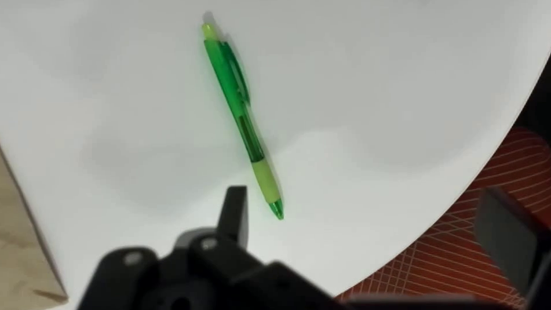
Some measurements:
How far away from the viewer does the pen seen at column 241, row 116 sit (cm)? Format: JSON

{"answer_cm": 26.3}

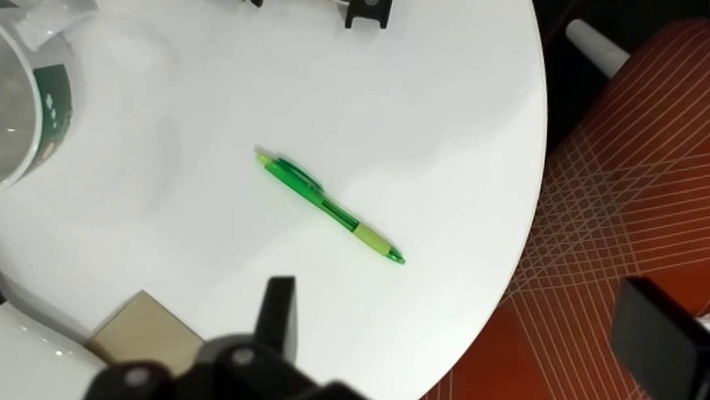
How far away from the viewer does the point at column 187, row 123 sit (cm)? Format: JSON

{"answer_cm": 41.7}

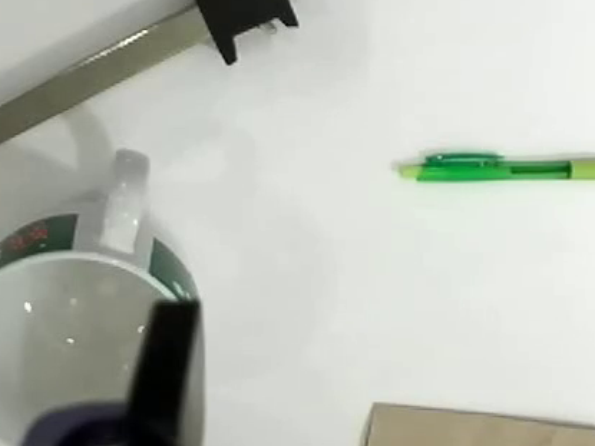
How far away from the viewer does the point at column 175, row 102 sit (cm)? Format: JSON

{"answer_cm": 53.2}

